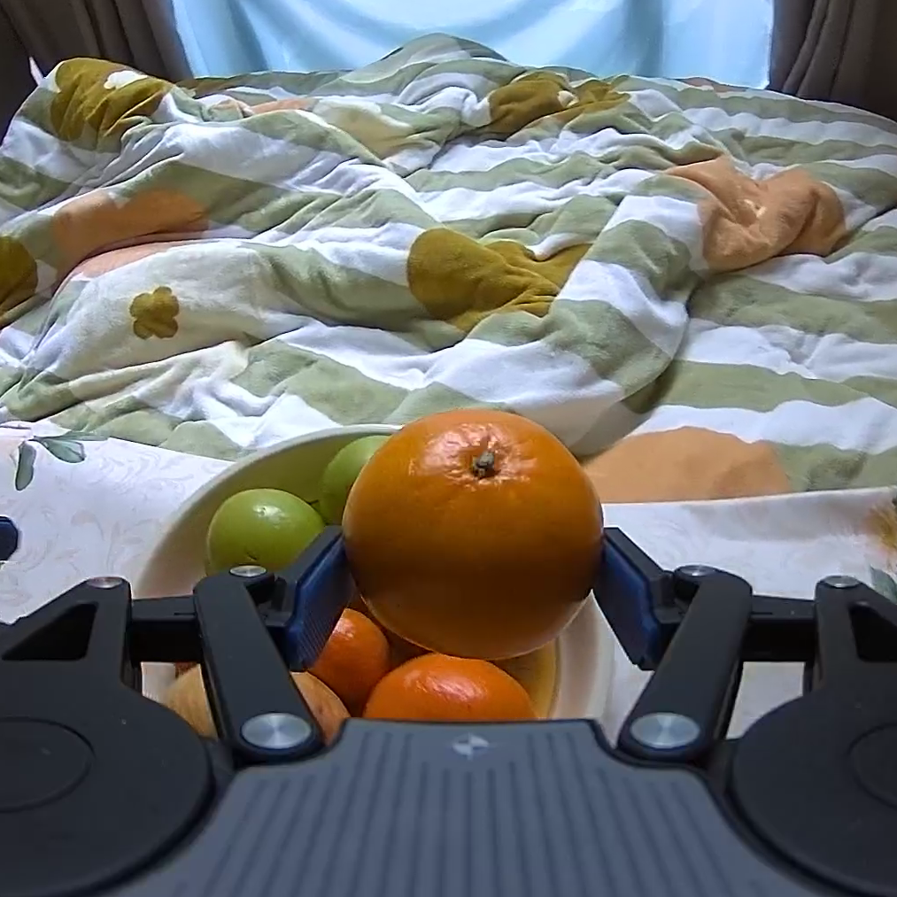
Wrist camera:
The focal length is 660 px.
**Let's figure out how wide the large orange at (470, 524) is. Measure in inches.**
1.9 in

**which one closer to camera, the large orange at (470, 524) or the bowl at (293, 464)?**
The large orange

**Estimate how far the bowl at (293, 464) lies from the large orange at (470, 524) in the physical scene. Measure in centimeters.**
18.8 cm

